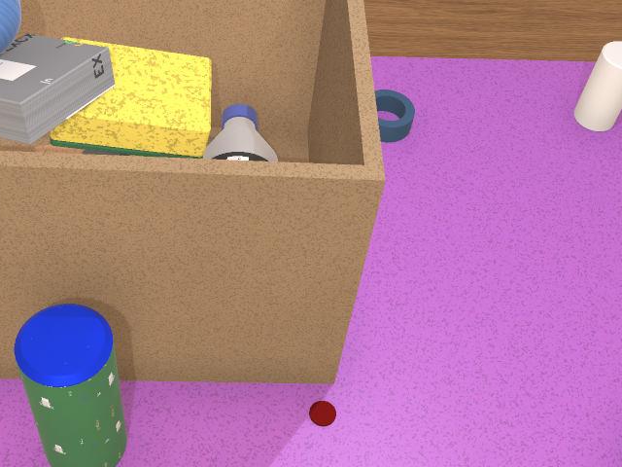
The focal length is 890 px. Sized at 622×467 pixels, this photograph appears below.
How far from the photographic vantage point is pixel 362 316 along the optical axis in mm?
675

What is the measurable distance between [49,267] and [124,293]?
0.160ft

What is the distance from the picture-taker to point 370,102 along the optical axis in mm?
500

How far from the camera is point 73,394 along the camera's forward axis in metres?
0.48

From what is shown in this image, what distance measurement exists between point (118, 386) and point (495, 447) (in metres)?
0.27

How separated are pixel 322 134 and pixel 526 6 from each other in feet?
6.23

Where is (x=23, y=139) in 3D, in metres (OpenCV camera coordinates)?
(-0.180, -0.059, 0.554)

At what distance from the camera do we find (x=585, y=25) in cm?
237.3

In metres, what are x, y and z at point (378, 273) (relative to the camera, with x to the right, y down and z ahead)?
(0.053, 0.032, 0.701)

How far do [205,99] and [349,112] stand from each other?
0.14 metres

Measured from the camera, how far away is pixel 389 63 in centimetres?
85.9

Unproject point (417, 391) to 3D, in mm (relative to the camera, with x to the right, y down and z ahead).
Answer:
(77, 114, 639)

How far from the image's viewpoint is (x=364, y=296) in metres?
0.69

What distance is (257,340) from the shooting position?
585 mm

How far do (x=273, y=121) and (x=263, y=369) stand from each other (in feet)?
0.82

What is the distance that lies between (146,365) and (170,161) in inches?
7.84

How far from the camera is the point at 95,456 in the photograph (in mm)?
547

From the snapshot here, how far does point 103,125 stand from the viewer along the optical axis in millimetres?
611
